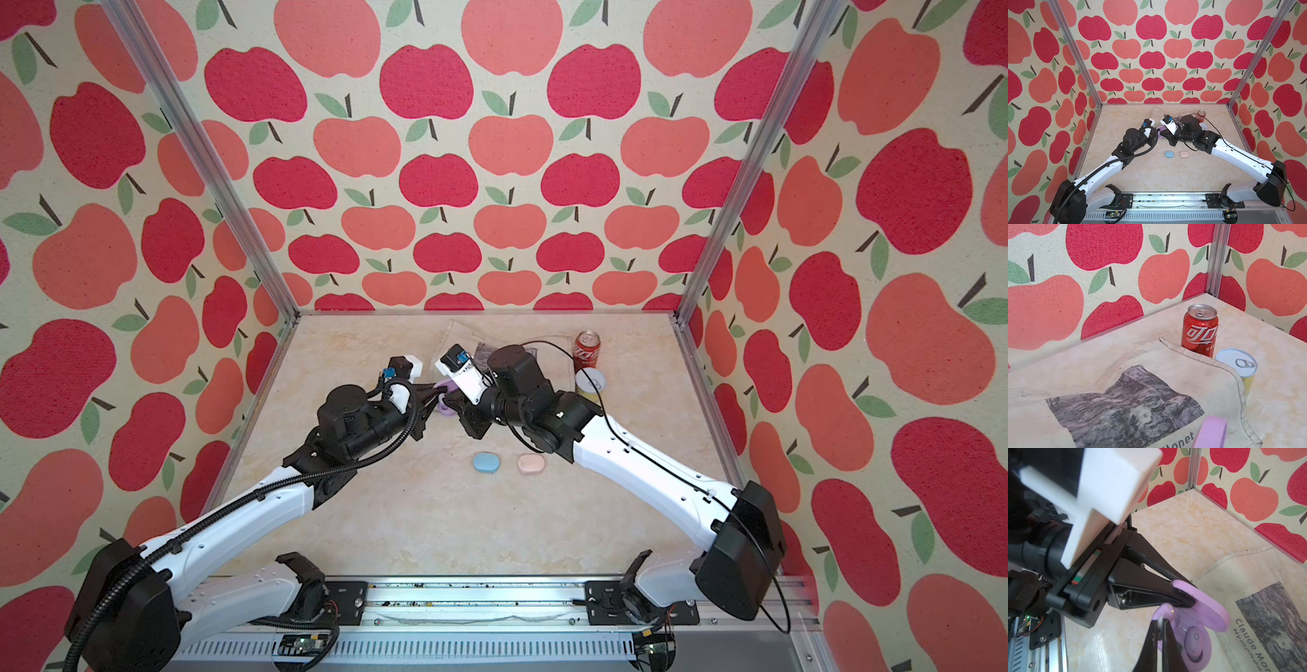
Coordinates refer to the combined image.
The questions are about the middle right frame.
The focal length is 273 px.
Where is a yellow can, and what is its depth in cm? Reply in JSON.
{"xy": [1237, 367], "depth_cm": 46.7}
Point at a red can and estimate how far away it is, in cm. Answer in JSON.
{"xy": [1200, 330], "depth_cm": 48.4}
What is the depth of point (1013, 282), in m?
0.486
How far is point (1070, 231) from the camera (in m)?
0.522
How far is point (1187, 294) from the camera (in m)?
0.850
